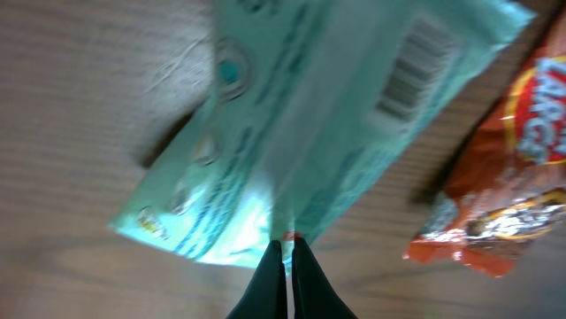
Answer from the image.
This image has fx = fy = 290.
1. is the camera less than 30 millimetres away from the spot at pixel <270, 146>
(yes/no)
no
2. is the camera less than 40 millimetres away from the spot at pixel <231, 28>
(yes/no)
no
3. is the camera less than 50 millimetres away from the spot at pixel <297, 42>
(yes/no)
no
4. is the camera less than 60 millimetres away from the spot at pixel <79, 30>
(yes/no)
no
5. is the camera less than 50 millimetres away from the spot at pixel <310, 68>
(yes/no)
no
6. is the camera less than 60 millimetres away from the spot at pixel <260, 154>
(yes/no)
no
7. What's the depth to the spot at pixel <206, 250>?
The camera is 91 millimetres from the spot at pixel <206, 250>.
